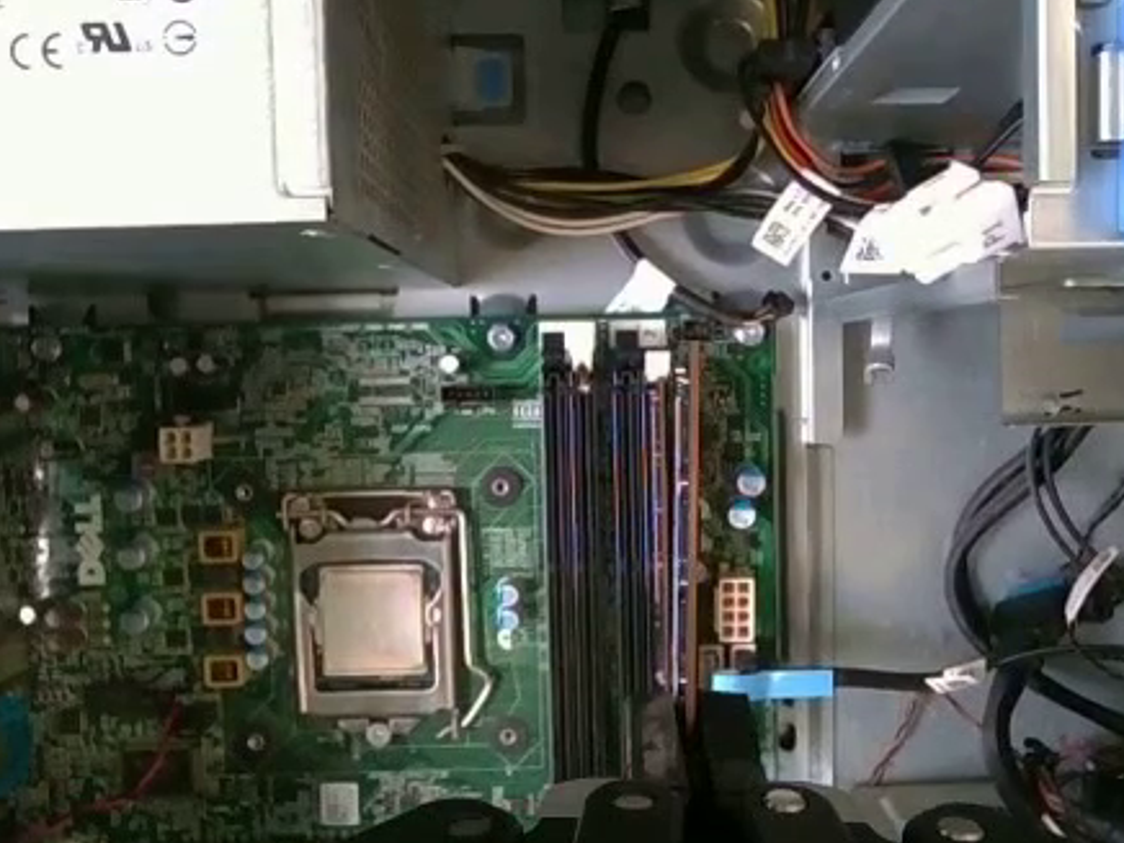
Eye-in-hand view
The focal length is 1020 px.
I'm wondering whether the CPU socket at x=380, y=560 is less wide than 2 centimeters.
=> Nope
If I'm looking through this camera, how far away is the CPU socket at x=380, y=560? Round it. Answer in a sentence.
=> The distance from the camera to the CPU socket at x=380, y=560 is 0.30 meters.
